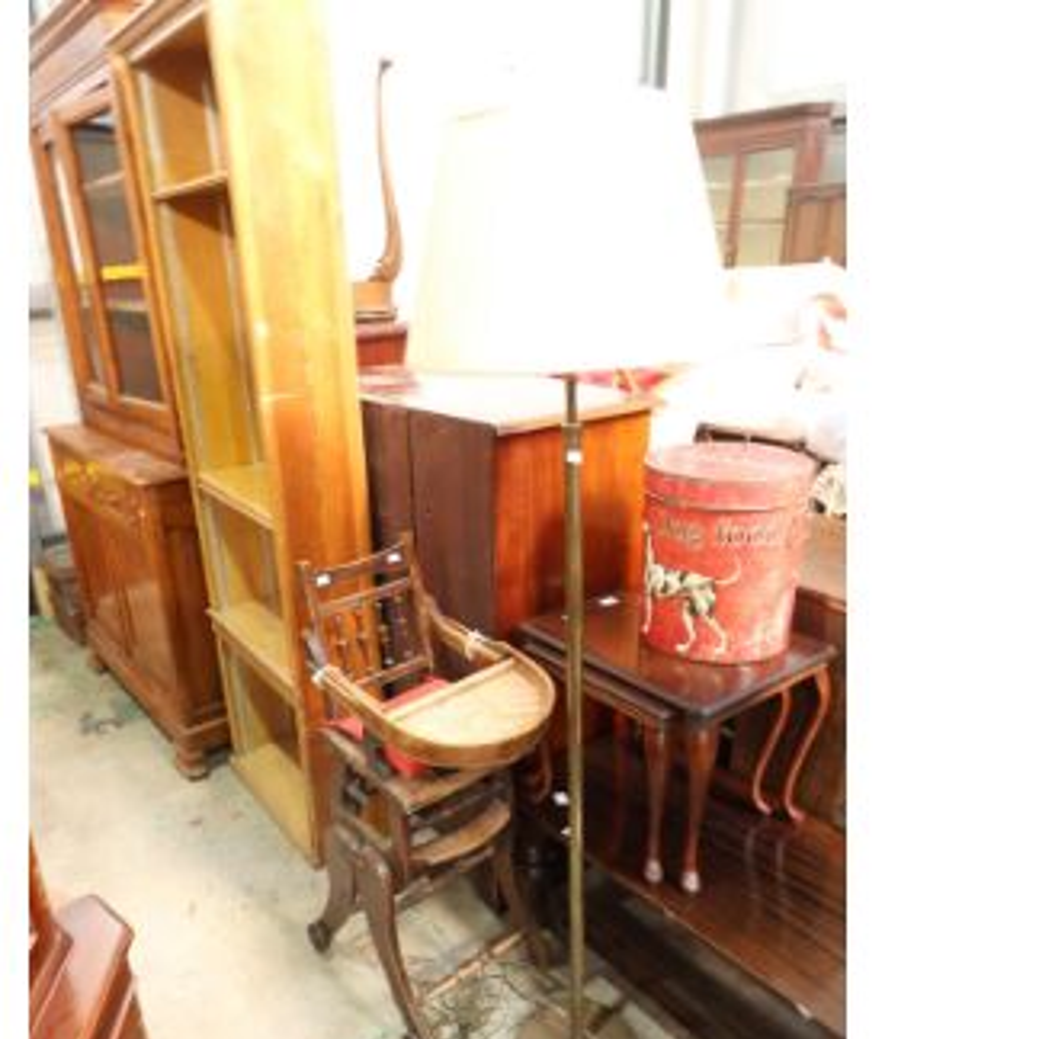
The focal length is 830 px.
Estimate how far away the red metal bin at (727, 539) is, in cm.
130.7
